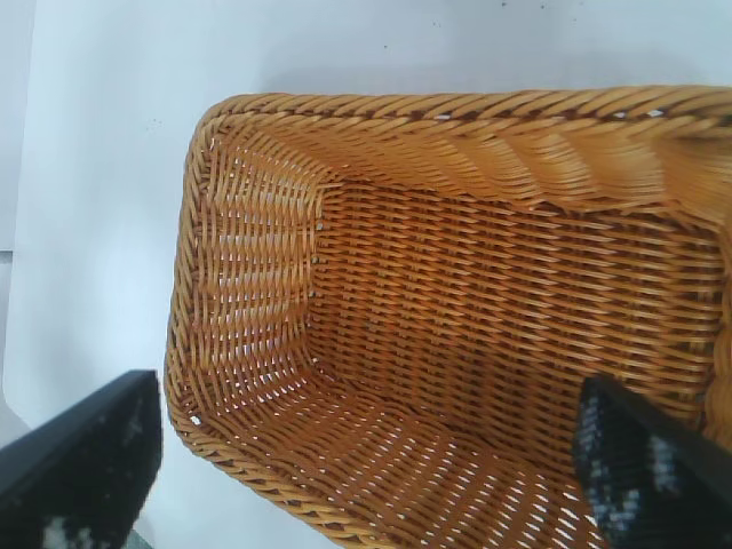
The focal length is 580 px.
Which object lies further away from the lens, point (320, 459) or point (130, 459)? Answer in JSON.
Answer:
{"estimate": "point (320, 459)"}
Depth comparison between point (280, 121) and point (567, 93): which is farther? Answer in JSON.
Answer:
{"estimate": "point (280, 121)"}
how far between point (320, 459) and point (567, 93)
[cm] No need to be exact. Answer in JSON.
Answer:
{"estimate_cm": 19}
